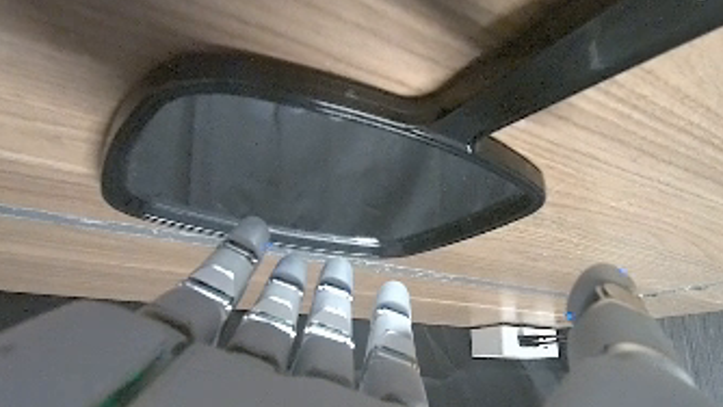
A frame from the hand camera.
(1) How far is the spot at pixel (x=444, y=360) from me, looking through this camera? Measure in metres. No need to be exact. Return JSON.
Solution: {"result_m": 0.74}
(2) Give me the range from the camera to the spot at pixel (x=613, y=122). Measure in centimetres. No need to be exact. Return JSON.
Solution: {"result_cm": 18}
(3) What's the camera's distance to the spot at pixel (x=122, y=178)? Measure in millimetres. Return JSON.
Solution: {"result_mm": 205}
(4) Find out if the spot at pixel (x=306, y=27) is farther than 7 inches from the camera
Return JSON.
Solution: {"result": false}
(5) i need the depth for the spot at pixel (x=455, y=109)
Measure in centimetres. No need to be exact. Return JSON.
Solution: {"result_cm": 16}
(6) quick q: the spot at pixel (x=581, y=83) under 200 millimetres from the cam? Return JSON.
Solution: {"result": true}
